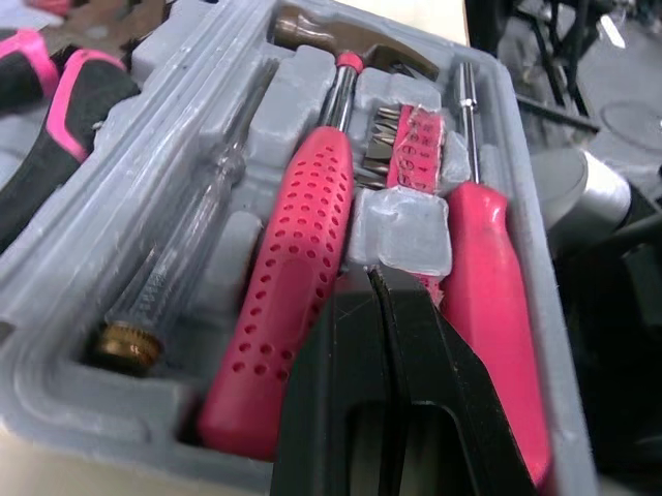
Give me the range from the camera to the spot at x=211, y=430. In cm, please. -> 7.7cm
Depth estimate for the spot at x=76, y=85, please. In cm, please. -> 11.5cm
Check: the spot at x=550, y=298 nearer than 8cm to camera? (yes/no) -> No
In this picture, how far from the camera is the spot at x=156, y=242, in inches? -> 4.0in
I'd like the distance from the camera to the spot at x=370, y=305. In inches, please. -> 2.9in
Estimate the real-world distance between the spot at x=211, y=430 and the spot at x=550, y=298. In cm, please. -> 9.6cm
